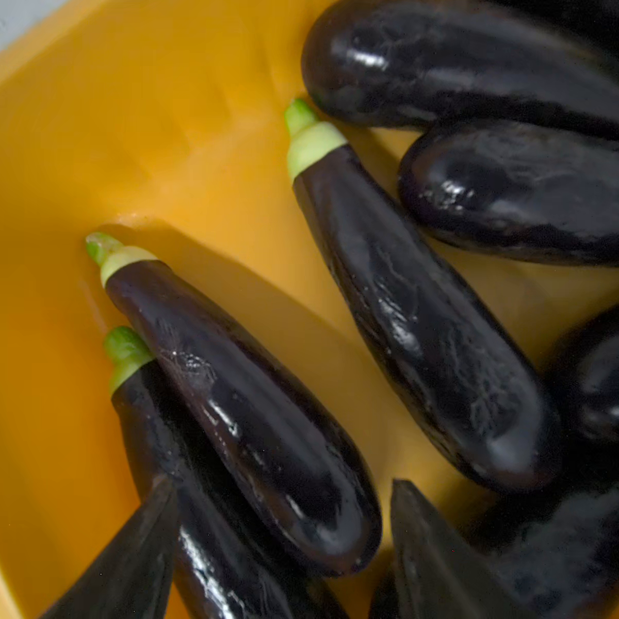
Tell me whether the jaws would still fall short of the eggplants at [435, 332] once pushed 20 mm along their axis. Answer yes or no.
yes
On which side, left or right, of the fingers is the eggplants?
right
